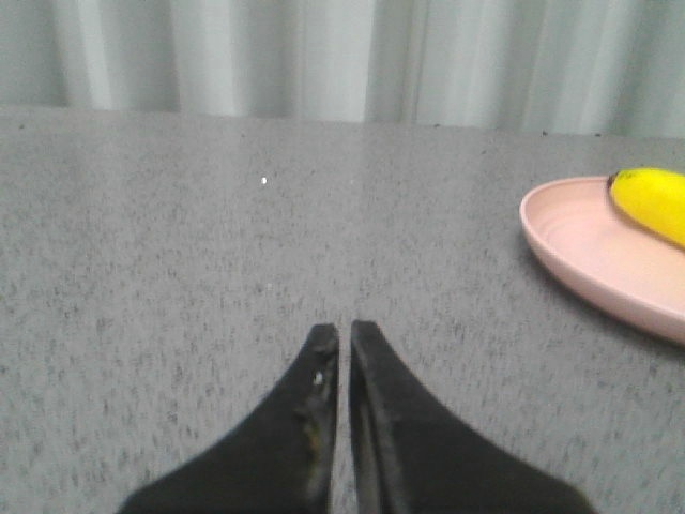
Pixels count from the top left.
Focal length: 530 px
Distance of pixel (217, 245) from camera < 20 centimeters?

No.

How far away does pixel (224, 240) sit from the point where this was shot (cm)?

34.2 centimeters.

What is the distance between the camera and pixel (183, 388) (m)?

0.219 meters.

